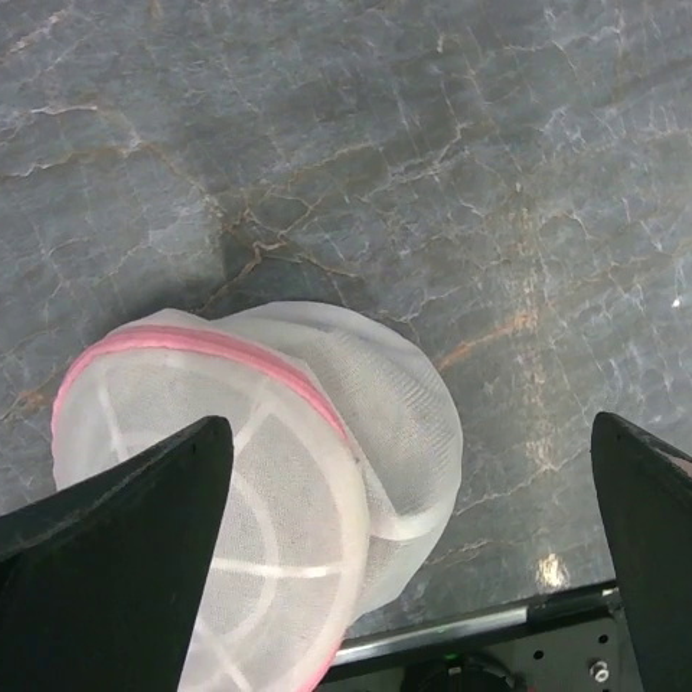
What about the laundry bag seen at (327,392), within 6.7 in of the jaw tips?
A) No
B) Yes
-> B)
